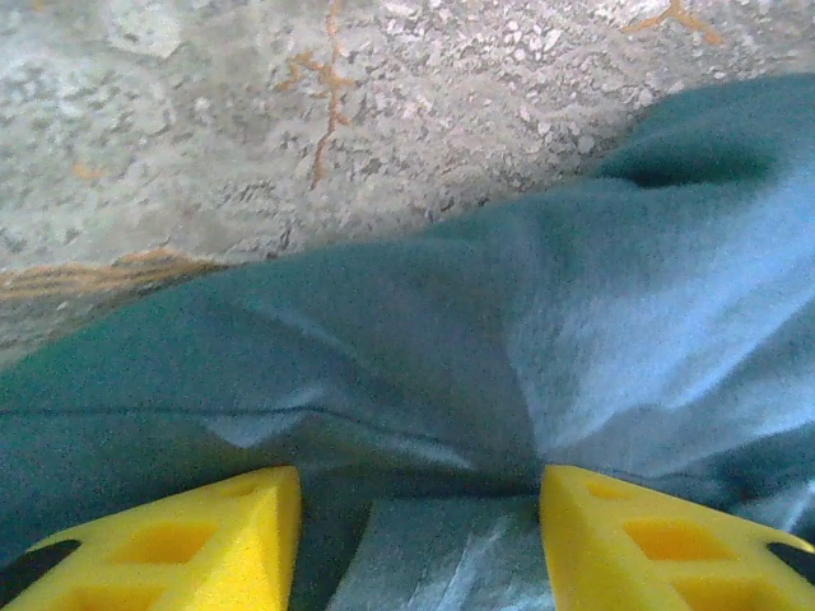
<question>How much space is there between your fingertips and the cloth at x=613, y=323 in inches? No need to be exact. Just the number.</question>
<answer>2</answer>
